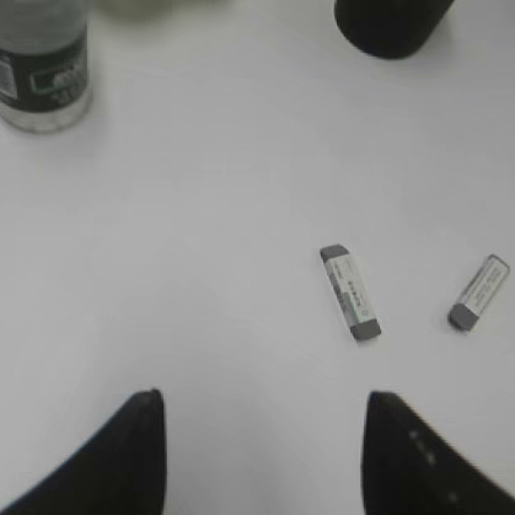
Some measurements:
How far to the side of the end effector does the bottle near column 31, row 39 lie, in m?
I'd say 0.111 m left.
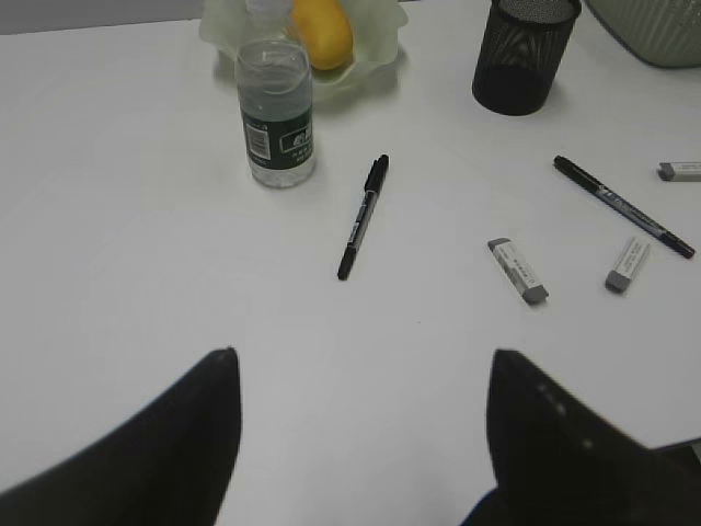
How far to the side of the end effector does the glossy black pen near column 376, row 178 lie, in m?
I'd say 0.018 m right.
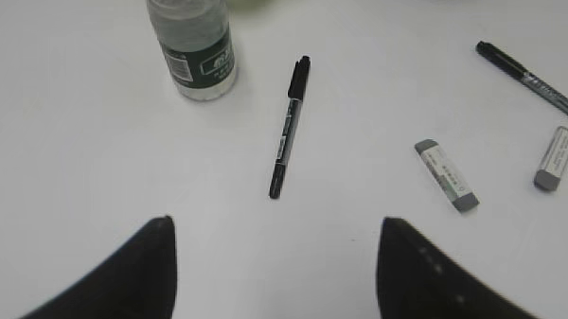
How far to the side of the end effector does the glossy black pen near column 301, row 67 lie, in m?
I'd say 0.029 m right.
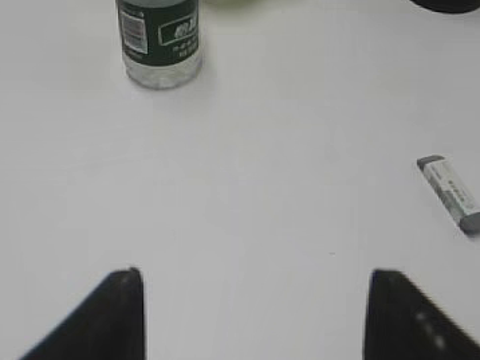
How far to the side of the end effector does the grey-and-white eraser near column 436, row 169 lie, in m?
I'd say 0.126 m right.
